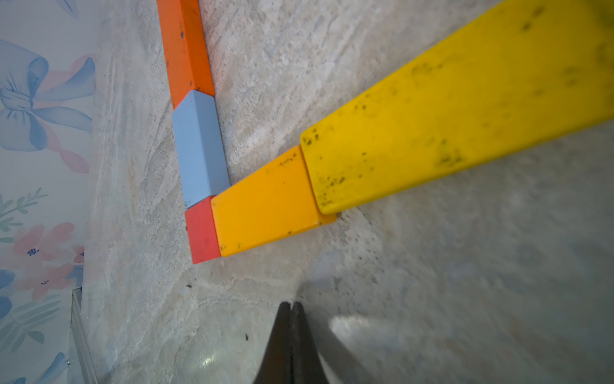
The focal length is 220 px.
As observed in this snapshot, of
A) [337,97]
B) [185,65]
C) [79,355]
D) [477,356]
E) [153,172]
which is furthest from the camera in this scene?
[79,355]

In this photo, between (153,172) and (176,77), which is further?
(153,172)

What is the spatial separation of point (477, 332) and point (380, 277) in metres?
0.028

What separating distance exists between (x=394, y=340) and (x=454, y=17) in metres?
0.097

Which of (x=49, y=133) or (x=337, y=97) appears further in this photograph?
(x=49, y=133)

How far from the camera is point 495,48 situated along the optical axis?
0.157 feet

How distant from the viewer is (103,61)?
291 millimetres

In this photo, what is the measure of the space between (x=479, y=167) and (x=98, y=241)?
42.5cm

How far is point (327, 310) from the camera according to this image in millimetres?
89

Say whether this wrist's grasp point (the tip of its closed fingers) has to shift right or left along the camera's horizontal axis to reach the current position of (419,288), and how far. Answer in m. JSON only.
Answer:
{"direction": "right", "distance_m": 0.040}

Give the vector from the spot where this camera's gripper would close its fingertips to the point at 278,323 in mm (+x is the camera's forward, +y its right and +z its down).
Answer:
(-16, -6, -5)

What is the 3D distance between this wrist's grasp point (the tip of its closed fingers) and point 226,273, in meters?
0.054

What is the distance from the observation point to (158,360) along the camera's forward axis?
18.9 centimetres

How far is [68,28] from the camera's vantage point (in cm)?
33.3

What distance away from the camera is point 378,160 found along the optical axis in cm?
6.3

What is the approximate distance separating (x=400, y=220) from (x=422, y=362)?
0.138ft

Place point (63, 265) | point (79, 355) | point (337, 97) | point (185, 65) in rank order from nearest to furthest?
point (337, 97) → point (185, 65) → point (79, 355) → point (63, 265)

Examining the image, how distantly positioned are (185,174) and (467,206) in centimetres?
13.3

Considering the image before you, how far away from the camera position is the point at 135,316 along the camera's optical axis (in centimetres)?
22.3

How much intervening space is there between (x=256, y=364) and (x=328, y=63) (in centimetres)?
14.1

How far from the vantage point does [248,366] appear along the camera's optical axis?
118 millimetres

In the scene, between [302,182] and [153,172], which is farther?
[153,172]

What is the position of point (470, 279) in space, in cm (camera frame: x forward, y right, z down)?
(6.1, 5.1, 2.3)

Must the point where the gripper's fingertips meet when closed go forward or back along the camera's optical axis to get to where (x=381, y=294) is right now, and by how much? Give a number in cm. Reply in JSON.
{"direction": "back", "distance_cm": 1.9}

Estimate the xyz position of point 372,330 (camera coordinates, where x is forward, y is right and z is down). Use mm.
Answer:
(78, 29, 47)

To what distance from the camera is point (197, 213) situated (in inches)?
4.77

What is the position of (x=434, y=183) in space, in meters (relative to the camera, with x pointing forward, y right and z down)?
(0.067, 0.044, -0.002)
